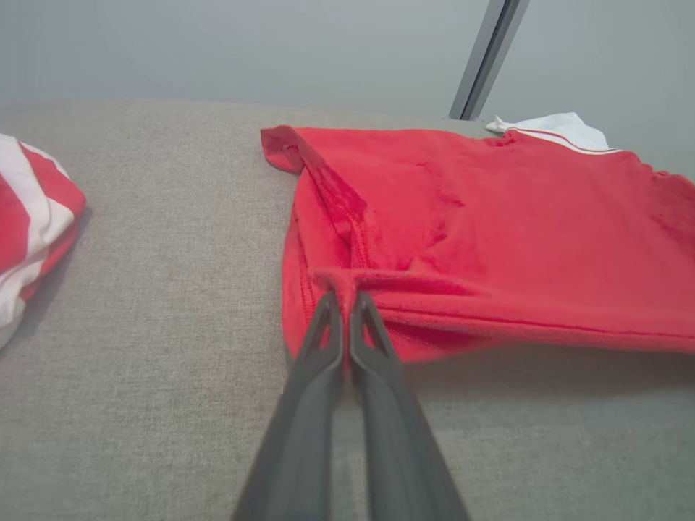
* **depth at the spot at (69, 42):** 548 millimetres.
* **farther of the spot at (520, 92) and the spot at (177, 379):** The spot at (520, 92).
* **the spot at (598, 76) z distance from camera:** 699 millimetres.
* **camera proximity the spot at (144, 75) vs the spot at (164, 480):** The spot at (164, 480).
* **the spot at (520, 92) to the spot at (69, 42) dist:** 796 millimetres.
